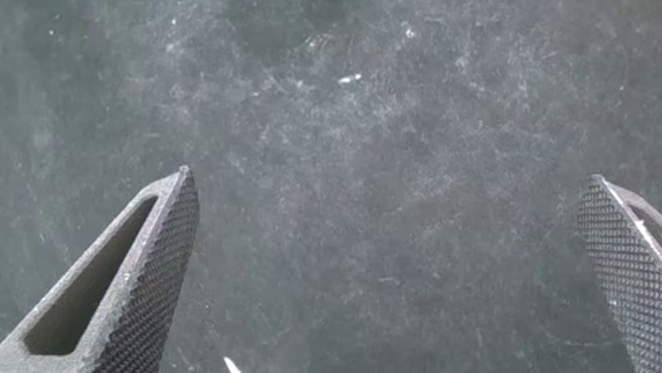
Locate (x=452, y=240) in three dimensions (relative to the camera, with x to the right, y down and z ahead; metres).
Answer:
(0.052, 0.023, 0.221)

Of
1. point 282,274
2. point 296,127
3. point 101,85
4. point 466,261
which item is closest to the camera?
point 466,261

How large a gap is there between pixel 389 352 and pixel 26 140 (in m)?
0.24

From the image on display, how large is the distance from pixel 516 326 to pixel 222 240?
5.40 inches

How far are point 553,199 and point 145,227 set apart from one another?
0.541ft

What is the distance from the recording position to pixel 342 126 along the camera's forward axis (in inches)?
9.90

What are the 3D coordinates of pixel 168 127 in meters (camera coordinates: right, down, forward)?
(-0.084, -0.030, 0.280)

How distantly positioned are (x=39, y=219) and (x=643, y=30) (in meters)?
0.31

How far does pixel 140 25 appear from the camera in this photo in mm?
307

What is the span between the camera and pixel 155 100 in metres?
0.29

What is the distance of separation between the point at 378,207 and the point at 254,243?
0.06 meters

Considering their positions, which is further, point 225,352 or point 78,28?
point 78,28

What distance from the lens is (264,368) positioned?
0.746ft

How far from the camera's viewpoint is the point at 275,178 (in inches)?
9.97

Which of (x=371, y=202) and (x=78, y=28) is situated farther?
(x=78, y=28)

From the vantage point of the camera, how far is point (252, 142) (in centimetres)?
26.3

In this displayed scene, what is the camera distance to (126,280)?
0.327 feet

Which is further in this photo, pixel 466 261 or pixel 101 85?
pixel 101 85

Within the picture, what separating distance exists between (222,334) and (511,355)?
4.95 inches

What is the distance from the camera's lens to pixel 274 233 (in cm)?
24.5

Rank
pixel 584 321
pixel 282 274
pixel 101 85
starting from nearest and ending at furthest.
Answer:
pixel 584 321 → pixel 282 274 → pixel 101 85

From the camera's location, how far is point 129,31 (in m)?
0.31

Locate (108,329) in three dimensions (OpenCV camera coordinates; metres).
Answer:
(-0.038, 0.025, 0.090)
